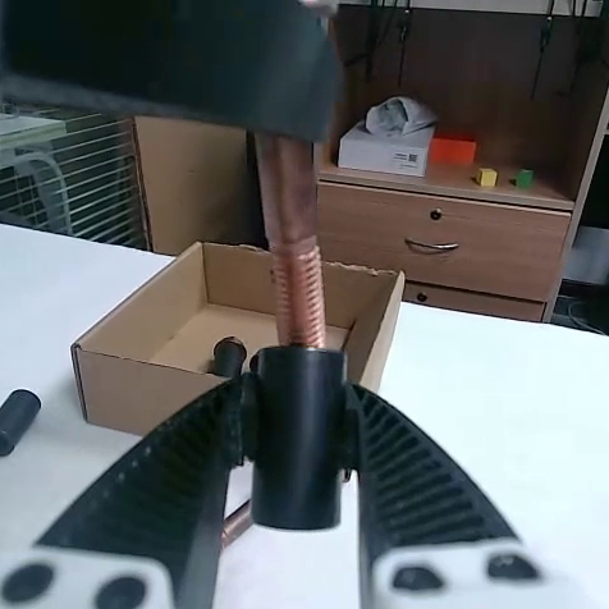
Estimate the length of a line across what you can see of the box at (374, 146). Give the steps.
Physical size ≈ 19.2 cm
Endpoints: (341, 144), (427, 151)
Size in the image = √((427 − 341)² + (151 − 144)²) = 86 px
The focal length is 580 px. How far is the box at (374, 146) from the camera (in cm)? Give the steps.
Distance = focal length × physical size ÷ size in the image = 580 × 19.2 ÷ 86 = 129.5 cm
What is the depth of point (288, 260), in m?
0.12
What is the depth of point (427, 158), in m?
1.29
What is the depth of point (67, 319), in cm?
42.4
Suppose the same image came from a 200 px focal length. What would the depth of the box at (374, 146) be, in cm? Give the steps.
Distance = focal length × physical size ÷ size in the image = 200 × 19.2 ÷ 86 = 44.7 cm
